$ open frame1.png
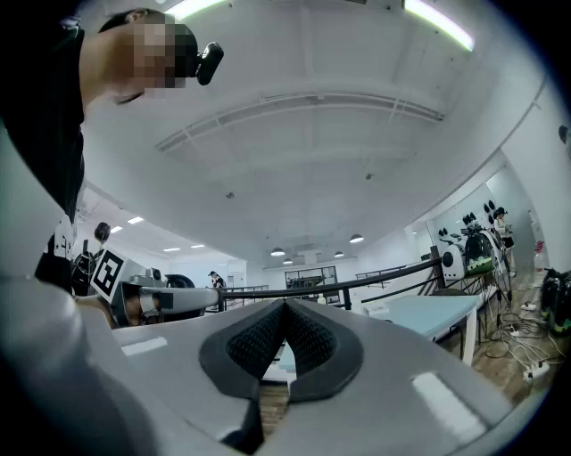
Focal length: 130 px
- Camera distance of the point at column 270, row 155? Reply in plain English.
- Somewhere near 2.74 metres.
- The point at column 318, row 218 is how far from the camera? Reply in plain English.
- Somewhere near 5.49 metres.
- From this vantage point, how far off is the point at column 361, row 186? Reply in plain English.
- It's about 3.89 metres away.
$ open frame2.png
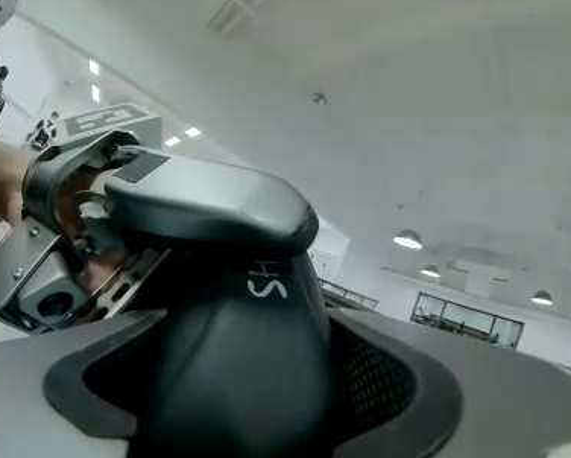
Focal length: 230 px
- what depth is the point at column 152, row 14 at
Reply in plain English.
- The camera is 1.81 metres from the point at column 152, row 14.
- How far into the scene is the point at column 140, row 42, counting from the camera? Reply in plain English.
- Depth: 1.95 metres.
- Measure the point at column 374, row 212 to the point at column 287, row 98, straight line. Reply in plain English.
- Best guess: 3.45 metres.
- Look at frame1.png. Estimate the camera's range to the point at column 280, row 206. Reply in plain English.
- Close to 4.55 metres.
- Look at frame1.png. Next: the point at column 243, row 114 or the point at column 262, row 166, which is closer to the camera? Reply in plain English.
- The point at column 243, row 114, it seems.
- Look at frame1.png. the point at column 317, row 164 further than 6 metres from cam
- no
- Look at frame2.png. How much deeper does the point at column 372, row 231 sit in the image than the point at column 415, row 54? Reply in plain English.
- My estimate is 4.02 metres.
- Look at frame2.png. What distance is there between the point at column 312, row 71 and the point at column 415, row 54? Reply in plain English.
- 1.40 metres or so.
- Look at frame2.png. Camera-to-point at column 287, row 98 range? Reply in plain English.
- It's 3.35 metres away.
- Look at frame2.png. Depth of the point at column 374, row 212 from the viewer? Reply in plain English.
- It's about 5.50 metres away.
